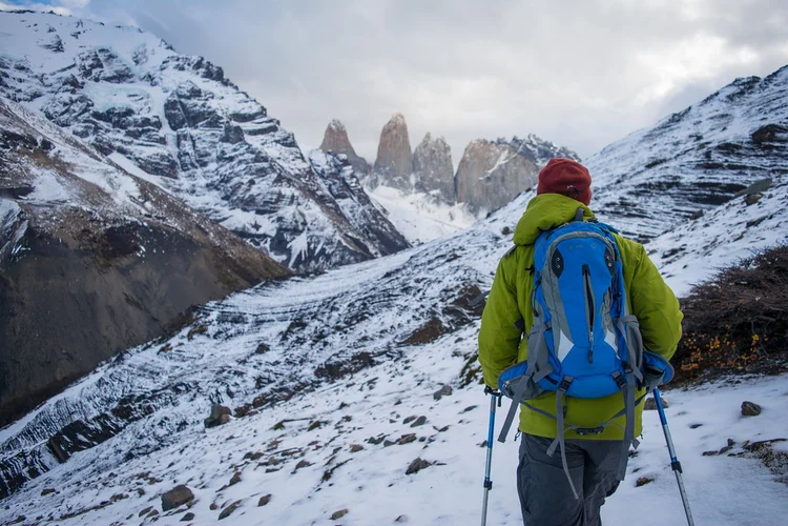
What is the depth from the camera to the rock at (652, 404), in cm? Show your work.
Opposite edges: (644, 404), (668, 403)
True size parallel to the image plane: about 28.1 cm
Apparent size = sqrt((668 - 644)^2 + (404 - 403)^2) = 24 px
Focal length: about 440 px
Depth = focal length * true size / apparent size = 440 * 28.1 / 24 = 515.2 cm
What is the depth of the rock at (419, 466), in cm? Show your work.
Opposite edges: (405, 473), (428, 461)
True size parallel to the image plane: about 35.6 cm
Apparent size = sqrt((428 - 405)^2 + (473 - 461)^2) = 26 px
Depth = focal length * true size / apparent size = 440 * 35.6 / 26 = 602.5 cm
